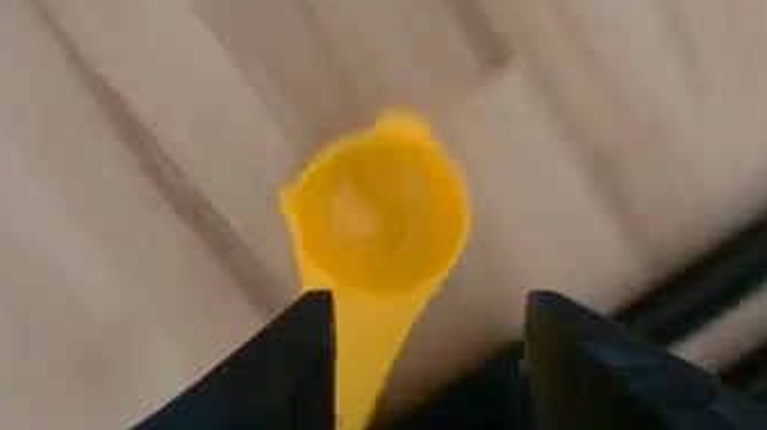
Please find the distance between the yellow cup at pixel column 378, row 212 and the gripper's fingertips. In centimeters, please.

17.0cm

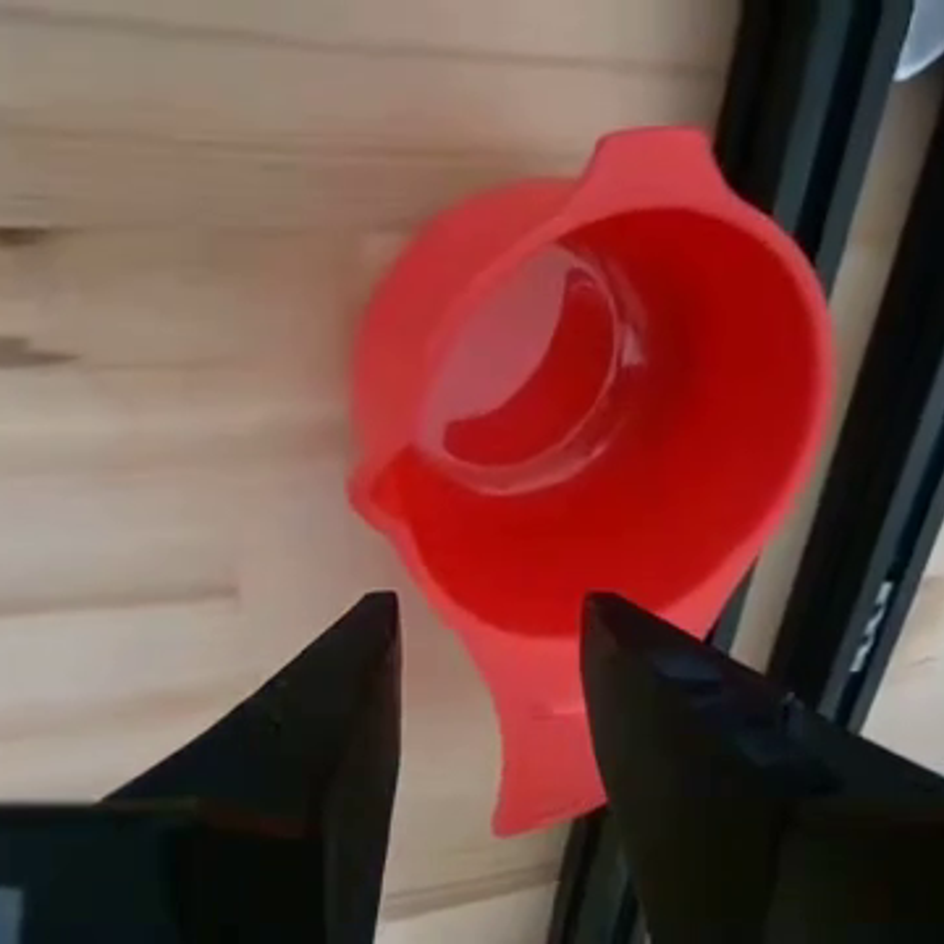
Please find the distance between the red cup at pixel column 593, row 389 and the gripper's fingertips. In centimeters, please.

7.8cm

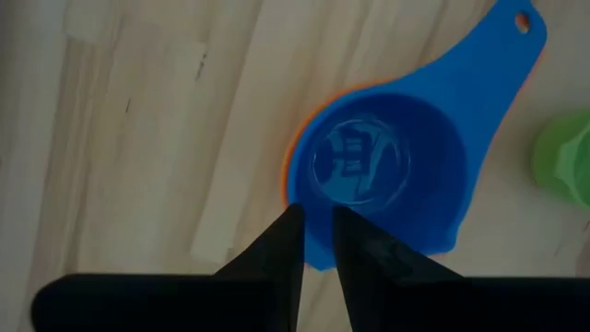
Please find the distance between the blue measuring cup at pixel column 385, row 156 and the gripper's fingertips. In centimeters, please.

7.5cm

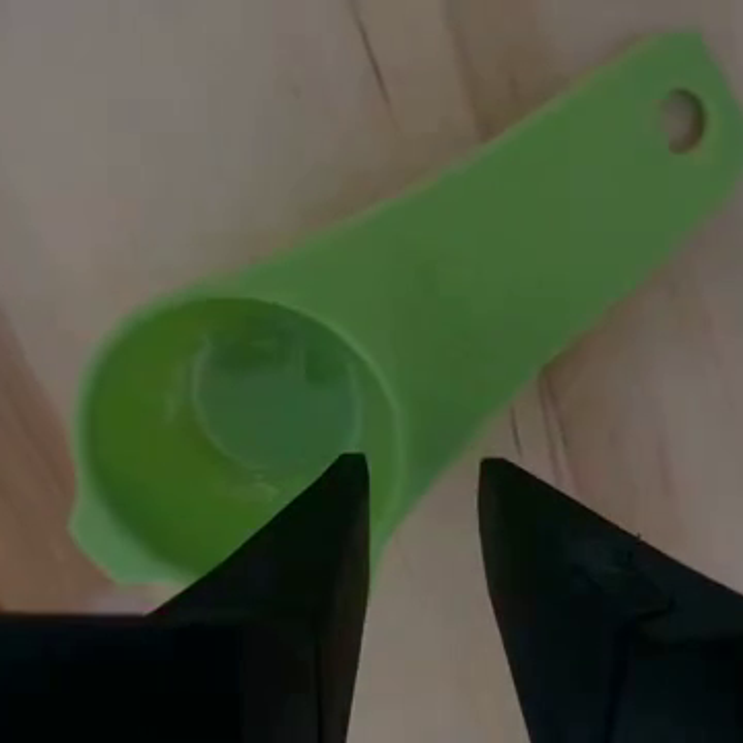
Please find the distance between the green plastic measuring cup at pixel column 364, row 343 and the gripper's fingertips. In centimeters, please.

2.8cm

